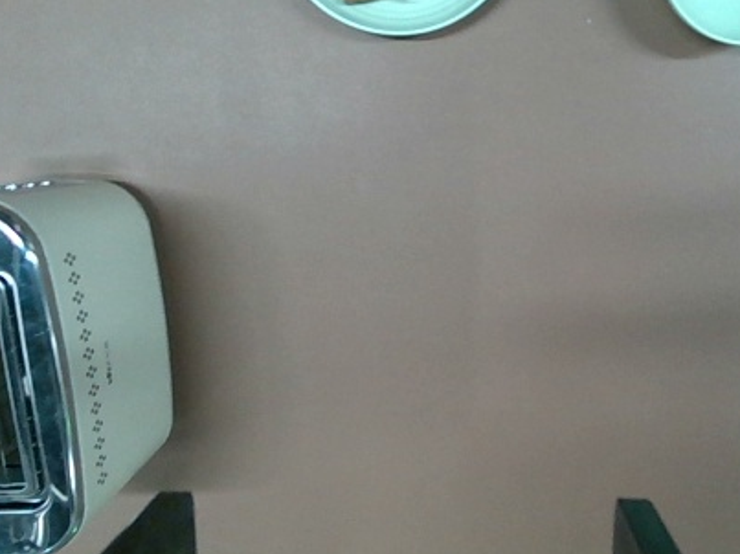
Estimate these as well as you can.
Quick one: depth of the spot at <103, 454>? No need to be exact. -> The spot at <103, 454> sits about 53 centimeters away.
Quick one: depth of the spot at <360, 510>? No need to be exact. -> The spot at <360, 510> sits about 67 centimeters away.
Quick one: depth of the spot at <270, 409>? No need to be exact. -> The spot at <270, 409> sits about 66 centimeters away.
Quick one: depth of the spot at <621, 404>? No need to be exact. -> The spot at <621, 404> sits about 62 centimeters away.
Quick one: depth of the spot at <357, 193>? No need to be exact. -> The spot at <357, 193> sits about 61 centimeters away.
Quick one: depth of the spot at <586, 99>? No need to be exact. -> The spot at <586, 99> sits about 57 centimeters away.
